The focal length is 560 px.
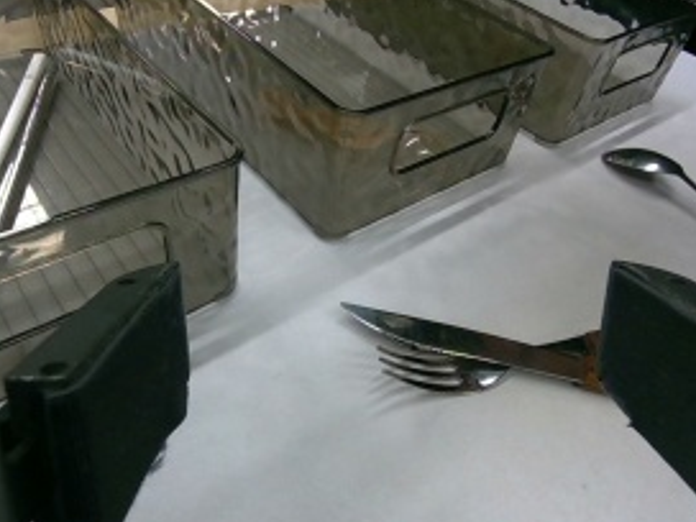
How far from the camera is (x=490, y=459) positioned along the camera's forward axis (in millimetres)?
214

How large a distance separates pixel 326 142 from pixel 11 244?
0.436 feet

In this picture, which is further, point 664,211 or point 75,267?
point 664,211

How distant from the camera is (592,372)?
239mm

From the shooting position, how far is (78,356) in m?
0.066

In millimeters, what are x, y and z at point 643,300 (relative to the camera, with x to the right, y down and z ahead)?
(45, 6, 84)

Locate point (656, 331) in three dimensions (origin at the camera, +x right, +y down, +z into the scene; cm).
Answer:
(4.6, 1.0, 8.2)

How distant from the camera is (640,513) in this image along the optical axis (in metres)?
0.206

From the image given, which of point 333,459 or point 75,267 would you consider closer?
point 333,459

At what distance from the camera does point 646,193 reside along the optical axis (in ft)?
1.168

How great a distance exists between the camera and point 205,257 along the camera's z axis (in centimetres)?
22.4

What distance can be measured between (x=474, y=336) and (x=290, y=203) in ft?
0.390

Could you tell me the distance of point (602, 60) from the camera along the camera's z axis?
33.7cm

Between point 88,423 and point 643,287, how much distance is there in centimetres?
7.9

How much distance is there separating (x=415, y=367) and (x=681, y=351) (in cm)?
16.3

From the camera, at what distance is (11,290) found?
0.236 m

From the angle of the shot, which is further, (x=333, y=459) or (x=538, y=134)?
(x=538, y=134)
